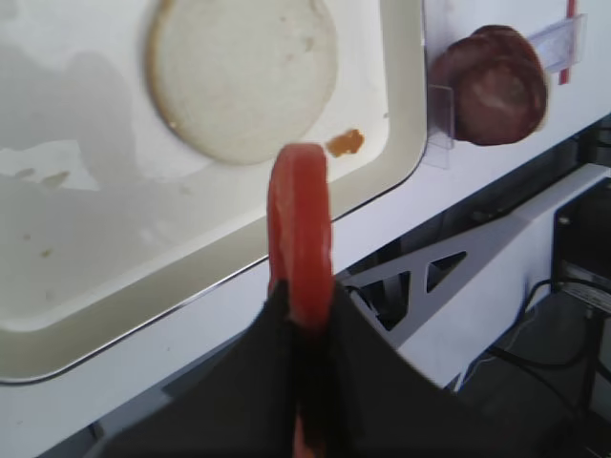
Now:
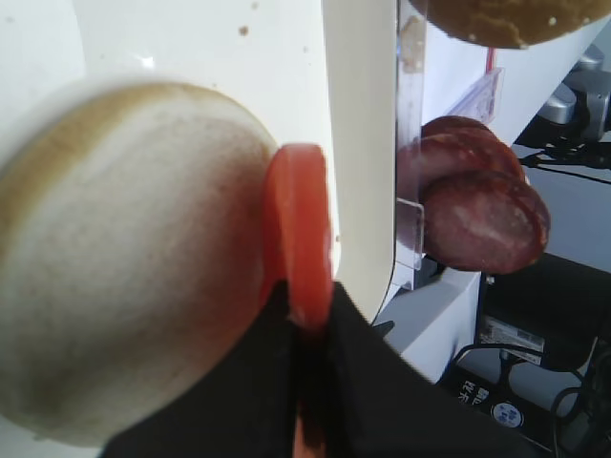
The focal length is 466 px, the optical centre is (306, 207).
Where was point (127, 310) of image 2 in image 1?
[220, 67]
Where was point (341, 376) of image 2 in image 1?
on the gripper
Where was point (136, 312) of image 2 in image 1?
[225, 71]
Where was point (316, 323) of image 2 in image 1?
on the gripper
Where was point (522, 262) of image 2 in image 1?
[523, 129]
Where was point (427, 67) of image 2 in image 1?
out of view
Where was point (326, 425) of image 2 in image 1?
on the gripper
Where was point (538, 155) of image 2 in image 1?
out of view
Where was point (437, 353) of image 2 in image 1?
[508, 288]
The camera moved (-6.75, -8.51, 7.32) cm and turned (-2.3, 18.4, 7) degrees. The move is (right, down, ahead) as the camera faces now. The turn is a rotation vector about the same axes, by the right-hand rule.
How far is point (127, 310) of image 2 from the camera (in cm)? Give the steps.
Match in image 1: (220, 67)
Lens distortion: small
Corrected for the turn = (220, 67) rotated by (2.3, -18.4, -7) degrees = (26, 50)
Shift in y = 50 - 310 = -260 px
Pixels from centre = 50 - 207 = -157 px
Depth = (focal length · move down - pixels from centre · move ahead) / shift = (466 · (-8.51) - (-157) · 7.32) / (-260) = (-3965.66 - (-1149.24)) / (-260) = -2816.42 / (-260) = 10.8 cm
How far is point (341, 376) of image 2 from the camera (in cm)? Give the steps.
Match in image 1: it moves with the camera, so can't triangulate
Depth by eye ≈ 7.5 cm
